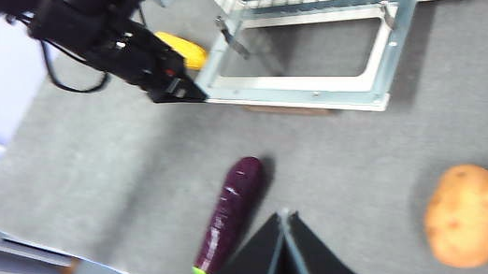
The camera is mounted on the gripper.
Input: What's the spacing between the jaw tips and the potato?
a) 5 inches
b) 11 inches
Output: b
